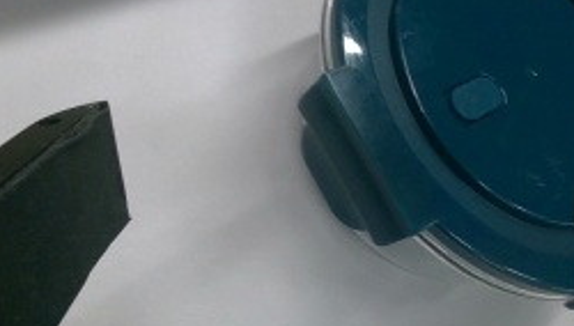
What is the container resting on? A plain, pale surface
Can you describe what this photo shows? A round container with a teal-blue lid sits on a plain, pale surface, partly cut off at the right edge. A dark, angular piece, probably one of the gripper's fingers, reaches in from the left. Soft shadows fall across the surface.
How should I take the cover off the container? Unclip the side flaps, then lift
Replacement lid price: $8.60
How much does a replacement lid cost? $8.60
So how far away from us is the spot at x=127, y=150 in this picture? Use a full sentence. From the look of it, the spot at x=127, y=150 is 0.179 m from the camera.
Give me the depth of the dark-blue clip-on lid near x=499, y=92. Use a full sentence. The depth of the dark-blue clip-on lid near x=499, y=92 is 0.155 m.
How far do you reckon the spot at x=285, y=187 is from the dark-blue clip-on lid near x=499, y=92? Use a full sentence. The direct distance between the spot at x=285, y=187 and the dark-blue clip-on lid near x=499, y=92 works out to 0.086 m.
